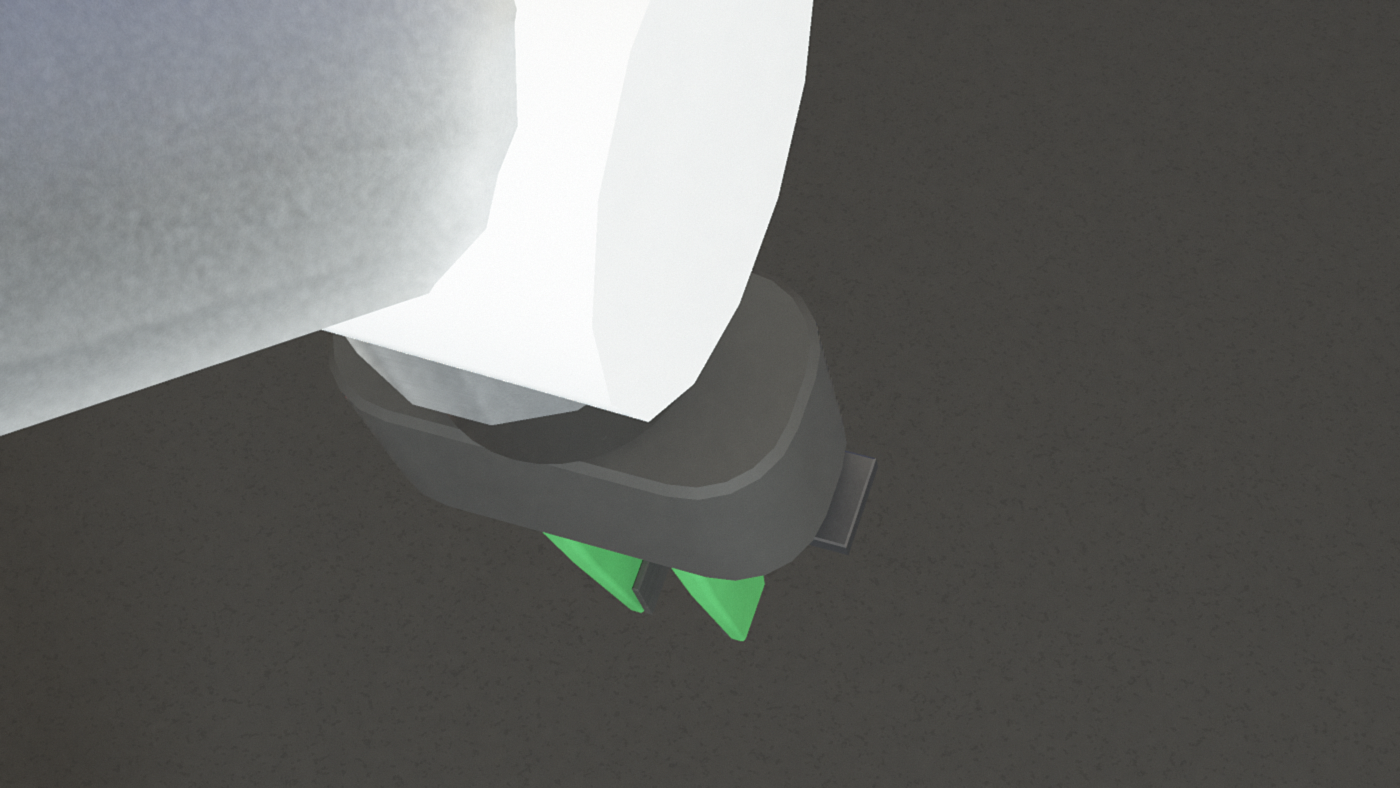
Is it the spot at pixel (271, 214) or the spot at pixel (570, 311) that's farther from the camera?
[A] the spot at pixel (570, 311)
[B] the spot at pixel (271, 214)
A
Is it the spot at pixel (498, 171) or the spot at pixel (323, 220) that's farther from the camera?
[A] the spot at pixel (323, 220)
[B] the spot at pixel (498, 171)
B
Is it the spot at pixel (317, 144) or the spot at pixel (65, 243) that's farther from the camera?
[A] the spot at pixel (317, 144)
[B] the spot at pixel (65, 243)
A
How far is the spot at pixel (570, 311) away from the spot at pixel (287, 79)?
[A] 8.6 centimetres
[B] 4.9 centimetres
A
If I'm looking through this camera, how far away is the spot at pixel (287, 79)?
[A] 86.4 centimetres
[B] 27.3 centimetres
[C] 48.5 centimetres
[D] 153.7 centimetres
B
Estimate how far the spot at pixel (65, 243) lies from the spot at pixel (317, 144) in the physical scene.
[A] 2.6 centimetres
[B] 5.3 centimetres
B
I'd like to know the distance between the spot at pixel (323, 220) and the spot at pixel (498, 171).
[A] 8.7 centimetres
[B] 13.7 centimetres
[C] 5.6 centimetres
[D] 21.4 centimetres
C
